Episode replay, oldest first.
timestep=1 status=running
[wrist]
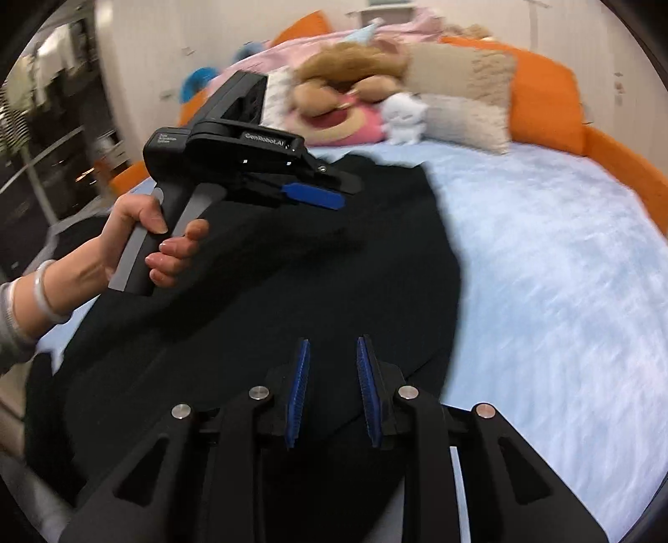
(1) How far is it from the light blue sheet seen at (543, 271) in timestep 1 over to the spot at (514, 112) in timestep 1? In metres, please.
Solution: 0.736 m.
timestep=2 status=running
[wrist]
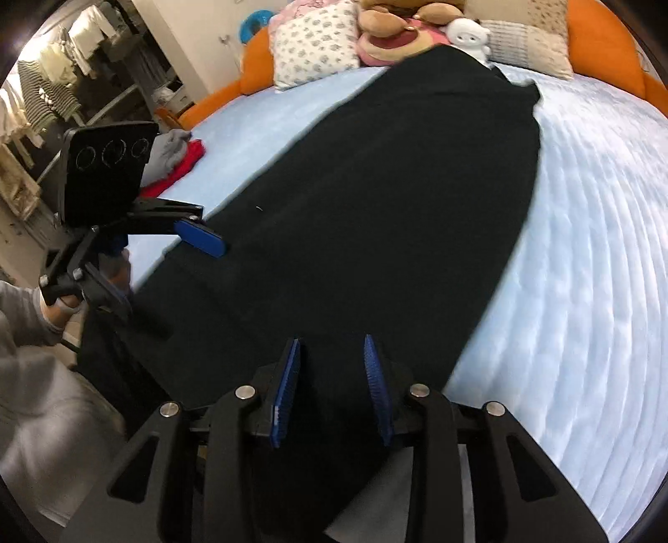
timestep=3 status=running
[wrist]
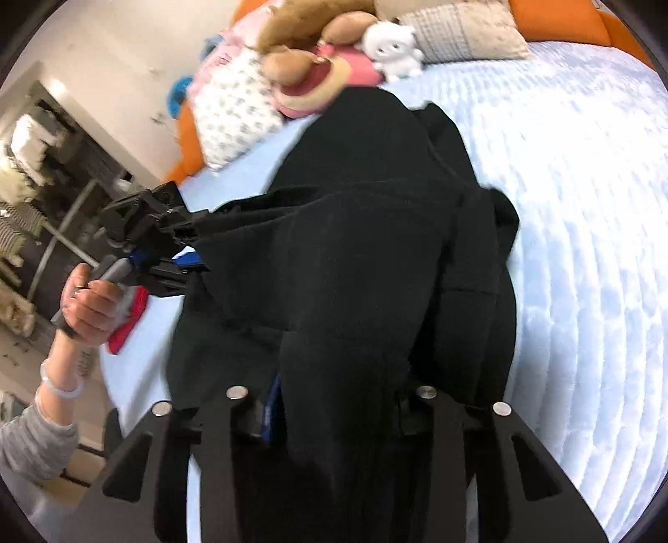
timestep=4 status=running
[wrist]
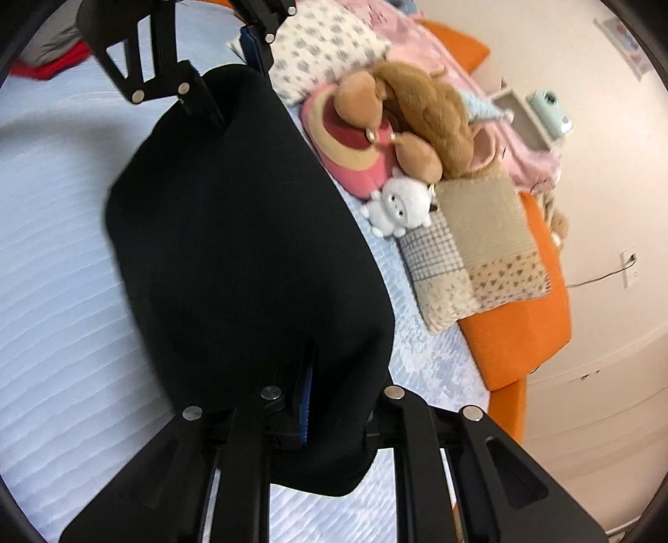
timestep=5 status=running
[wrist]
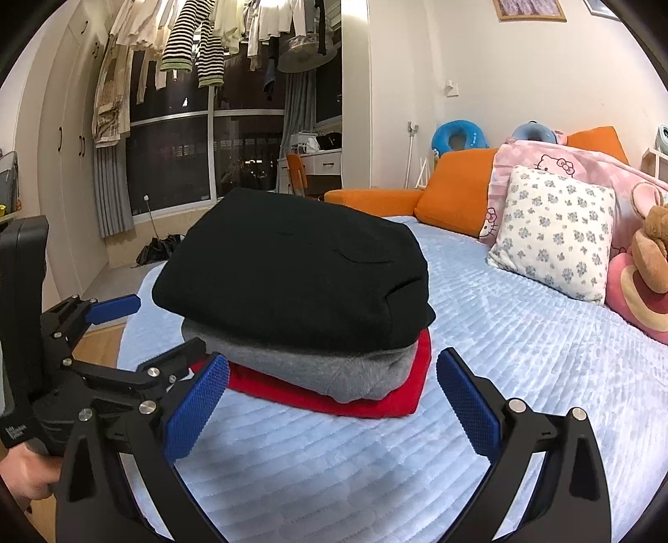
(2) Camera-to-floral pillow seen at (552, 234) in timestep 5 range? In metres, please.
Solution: 0.492 m.
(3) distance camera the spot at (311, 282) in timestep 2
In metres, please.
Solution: 0.144 m.
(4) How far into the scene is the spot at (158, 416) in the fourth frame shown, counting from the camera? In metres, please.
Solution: 0.165 m.
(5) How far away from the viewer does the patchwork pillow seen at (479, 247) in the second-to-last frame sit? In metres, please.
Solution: 0.516 m.
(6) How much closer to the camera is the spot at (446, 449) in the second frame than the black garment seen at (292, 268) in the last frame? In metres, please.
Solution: 0.169 m.
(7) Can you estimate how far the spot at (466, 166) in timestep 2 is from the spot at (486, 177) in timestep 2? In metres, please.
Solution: 0.018 m.
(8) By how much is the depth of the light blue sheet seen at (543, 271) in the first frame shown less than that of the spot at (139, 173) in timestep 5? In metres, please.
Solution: 1.423 m.
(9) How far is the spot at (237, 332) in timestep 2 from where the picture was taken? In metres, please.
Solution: 0.138 m.
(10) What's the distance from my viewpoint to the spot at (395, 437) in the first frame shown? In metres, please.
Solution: 0.063 m.
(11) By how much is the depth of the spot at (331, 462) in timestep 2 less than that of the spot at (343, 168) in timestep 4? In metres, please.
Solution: 0.462 m.
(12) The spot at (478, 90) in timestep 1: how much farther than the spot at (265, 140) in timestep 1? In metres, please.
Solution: 0.331 m.
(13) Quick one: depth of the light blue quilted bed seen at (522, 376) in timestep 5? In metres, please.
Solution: 0.270 m.
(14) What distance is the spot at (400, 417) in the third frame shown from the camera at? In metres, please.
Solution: 0.071 m.
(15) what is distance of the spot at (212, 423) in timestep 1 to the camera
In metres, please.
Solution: 0.063 m.
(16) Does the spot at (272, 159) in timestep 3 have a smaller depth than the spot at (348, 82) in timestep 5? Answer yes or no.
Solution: Yes.
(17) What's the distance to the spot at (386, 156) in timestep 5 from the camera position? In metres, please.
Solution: 1.213 m.
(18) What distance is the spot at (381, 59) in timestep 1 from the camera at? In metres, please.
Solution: 0.566 m.
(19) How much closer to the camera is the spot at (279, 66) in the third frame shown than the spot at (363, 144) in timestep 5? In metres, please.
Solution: 0.707 m.
